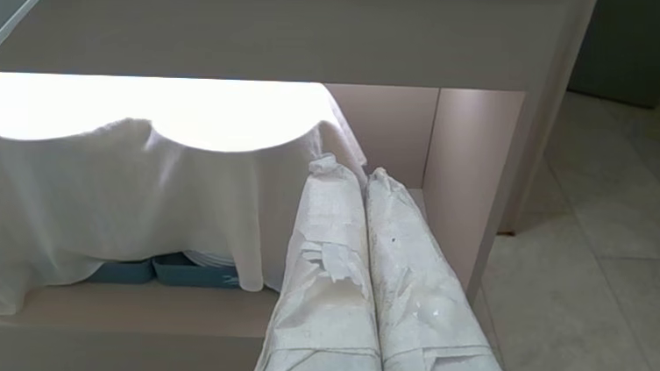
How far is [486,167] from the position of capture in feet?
2.158

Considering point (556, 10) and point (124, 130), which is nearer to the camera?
point (556, 10)

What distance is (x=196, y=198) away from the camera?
0.729 m

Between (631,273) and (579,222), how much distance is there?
19.1 cm

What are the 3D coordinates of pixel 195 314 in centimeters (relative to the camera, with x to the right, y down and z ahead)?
(-19.3, 18.5, 80.3)

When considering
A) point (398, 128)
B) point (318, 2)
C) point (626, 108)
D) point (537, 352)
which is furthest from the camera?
point (626, 108)

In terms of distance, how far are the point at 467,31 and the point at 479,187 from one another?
9.23 inches

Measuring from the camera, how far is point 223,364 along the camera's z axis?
2.689 ft

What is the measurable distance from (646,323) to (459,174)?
2.875 ft

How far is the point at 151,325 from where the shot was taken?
0.784 meters

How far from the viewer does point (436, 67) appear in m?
0.527

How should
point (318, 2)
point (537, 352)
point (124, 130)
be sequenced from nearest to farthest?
point (318, 2), point (124, 130), point (537, 352)

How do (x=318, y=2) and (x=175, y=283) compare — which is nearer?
(x=318, y=2)

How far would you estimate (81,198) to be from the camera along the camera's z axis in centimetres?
74.1

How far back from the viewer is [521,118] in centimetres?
56.4

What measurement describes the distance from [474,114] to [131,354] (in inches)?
22.79

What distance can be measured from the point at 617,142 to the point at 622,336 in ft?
2.508

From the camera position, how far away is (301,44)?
0.510 metres

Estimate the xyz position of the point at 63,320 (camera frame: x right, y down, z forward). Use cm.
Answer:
(-37.7, 19.0, 78.2)

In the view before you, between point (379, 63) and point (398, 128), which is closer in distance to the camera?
point (379, 63)

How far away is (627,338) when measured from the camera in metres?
1.309

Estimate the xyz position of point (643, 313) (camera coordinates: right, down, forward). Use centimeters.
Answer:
(75.2, 30.8, 136.7)

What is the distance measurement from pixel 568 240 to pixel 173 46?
1304 mm
